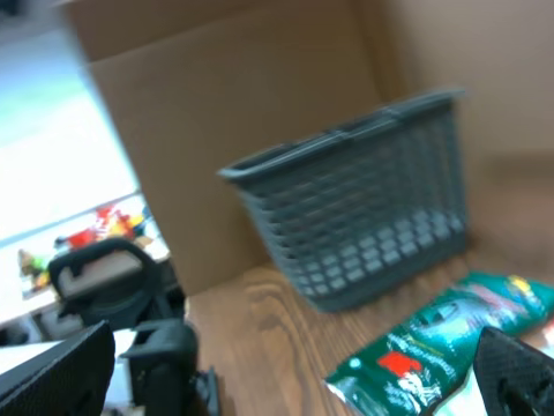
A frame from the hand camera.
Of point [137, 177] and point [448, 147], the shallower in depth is point [448, 147].
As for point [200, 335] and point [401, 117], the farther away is point [200, 335].
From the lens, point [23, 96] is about 249.6 centimetres away.
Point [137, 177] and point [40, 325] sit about 151.0 centimetres from each other.
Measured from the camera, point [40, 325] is 194.8 centimetres away.
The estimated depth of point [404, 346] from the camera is 46.5 centimetres.
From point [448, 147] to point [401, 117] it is 12.1 centimetres.
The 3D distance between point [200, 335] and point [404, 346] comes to 41.9 centimetres.
